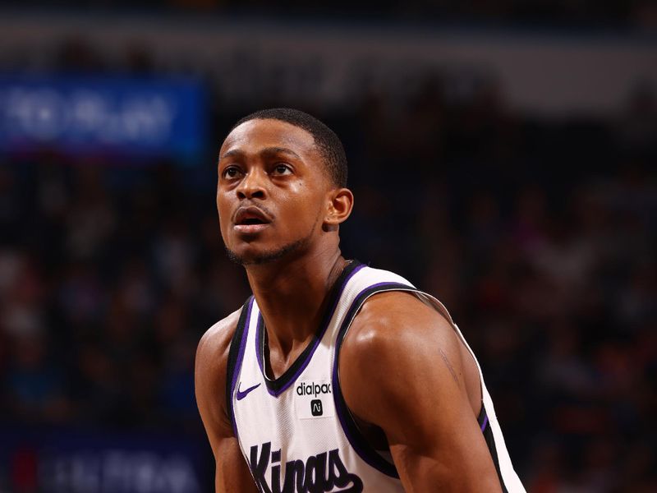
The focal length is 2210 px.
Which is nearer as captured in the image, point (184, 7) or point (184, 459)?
point (184, 459)

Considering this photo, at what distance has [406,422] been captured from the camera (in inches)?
211

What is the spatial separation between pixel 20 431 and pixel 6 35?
6.12m

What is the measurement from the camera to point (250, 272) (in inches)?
251

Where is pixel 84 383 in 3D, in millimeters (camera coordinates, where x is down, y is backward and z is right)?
(1054, -17047, -1877)

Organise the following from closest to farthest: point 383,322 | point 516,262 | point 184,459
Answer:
point 383,322, point 184,459, point 516,262

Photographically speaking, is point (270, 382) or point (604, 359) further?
point (604, 359)

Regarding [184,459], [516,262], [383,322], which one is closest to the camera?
[383,322]

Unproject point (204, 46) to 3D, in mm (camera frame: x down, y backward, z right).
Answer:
(-2019, -22328, -1256)

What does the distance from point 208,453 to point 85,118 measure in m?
3.70

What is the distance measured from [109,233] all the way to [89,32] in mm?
2910

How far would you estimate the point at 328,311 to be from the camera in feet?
20.5

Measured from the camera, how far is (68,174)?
67.4ft

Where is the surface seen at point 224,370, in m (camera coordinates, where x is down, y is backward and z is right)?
(0.39, -6.91, -0.32)

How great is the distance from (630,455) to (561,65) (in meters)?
7.71

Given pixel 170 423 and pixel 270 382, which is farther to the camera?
pixel 170 423

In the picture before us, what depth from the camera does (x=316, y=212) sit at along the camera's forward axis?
623cm

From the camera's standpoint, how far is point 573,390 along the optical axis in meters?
17.4

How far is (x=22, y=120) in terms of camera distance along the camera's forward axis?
18.5m

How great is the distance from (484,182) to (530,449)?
485cm

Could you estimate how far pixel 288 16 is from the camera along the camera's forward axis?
22.4m

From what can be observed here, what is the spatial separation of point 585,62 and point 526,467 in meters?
7.79

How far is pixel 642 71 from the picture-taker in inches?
911
